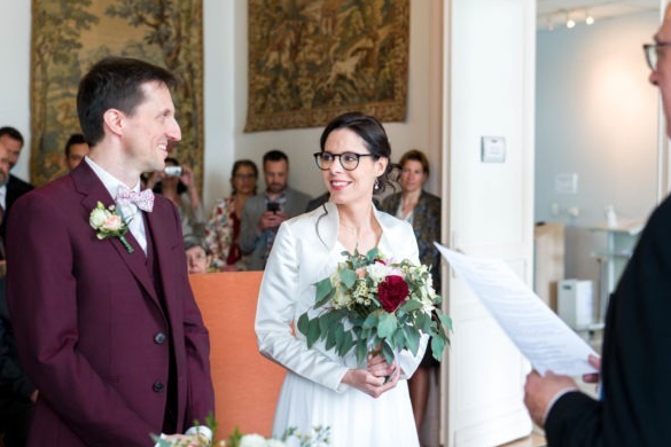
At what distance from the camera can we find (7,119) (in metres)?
6.63

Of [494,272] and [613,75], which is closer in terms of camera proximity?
[494,272]

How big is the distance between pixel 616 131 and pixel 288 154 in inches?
170

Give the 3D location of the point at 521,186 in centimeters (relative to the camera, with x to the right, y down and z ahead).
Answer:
(120, -24, 571)

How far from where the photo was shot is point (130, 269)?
2.03 metres

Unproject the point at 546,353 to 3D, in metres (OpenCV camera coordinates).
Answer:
(0.29, 0.18, 1.21)

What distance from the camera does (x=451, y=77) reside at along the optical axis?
5.11m

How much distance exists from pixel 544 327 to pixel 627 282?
0.74 ft

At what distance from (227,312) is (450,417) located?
2681mm

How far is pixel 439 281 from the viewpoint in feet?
17.7

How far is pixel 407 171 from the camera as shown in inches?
213

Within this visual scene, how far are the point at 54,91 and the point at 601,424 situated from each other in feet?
20.9

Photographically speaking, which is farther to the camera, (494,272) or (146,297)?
(146,297)

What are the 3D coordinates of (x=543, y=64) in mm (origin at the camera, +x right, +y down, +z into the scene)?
(2443, -1869, 10428)

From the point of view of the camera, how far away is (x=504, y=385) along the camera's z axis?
5.61m

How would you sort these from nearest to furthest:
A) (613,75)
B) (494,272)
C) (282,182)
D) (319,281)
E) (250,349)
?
1. (494,272)
2. (319,281)
3. (250,349)
4. (282,182)
5. (613,75)

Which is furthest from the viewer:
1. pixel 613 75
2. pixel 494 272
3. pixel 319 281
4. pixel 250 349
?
pixel 613 75

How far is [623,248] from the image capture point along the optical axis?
9118mm

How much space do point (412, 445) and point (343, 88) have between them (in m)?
4.18

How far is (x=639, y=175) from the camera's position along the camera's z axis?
30.7ft

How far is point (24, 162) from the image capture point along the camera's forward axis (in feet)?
22.0

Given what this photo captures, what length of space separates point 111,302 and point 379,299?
0.68 metres

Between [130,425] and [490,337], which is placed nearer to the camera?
[130,425]
